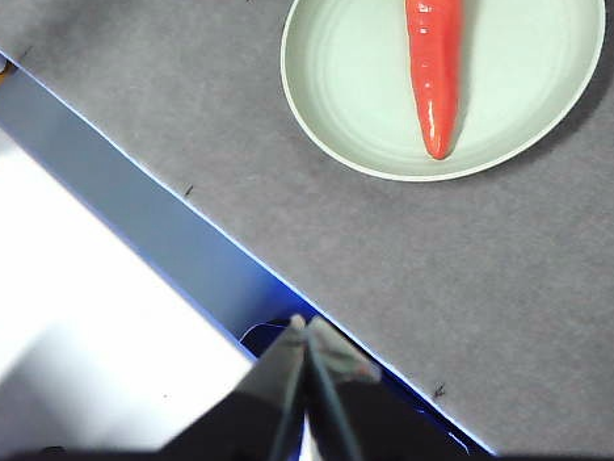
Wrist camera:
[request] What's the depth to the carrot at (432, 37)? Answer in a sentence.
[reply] The carrot at (432, 37) appears at a camera distance of 36.2 centimeters.
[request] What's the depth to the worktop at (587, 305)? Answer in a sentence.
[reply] The worktop at (587, 305) appears at a camera distance of 32.3 centimeters.
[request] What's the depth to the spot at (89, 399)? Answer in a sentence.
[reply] The spot at (89, 399) appears at a camera distance of 40.5 centimeters.
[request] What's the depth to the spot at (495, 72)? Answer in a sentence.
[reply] The spot at (495, 72) appears at a camera distance of 37.2 centimeters.
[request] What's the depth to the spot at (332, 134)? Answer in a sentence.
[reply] The spot at (332, 134) appears at a camera distance of 39.1 centimeters.
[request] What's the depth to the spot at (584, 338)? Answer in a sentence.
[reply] The spot at (584, 338) appears at a camera distance of 32.0 centimeters.
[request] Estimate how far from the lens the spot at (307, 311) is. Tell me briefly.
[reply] The scene depth at the spot at (307, 311) is 41.4 centimeters.
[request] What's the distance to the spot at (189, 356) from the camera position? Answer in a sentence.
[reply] Measured from the camera, the spot at (189, 356) is 39.0 centimeters away.
